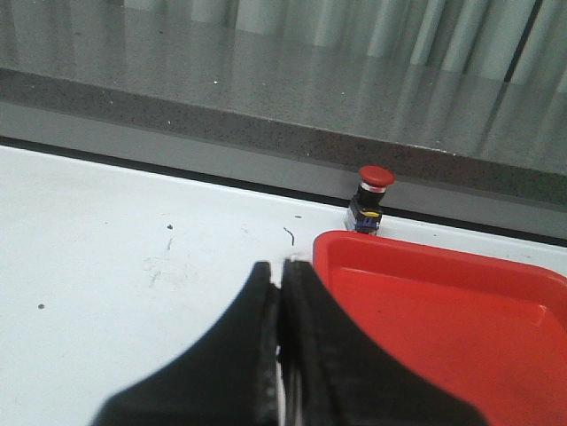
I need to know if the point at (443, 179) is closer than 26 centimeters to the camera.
No
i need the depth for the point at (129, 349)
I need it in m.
~0.306 meters
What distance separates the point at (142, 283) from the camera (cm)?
~36.5 centimeters
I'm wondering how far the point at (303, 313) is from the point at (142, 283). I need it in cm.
~30.4 centimeters
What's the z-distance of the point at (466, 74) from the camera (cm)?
~108.6 centimeters
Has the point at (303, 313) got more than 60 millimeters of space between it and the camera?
Yes
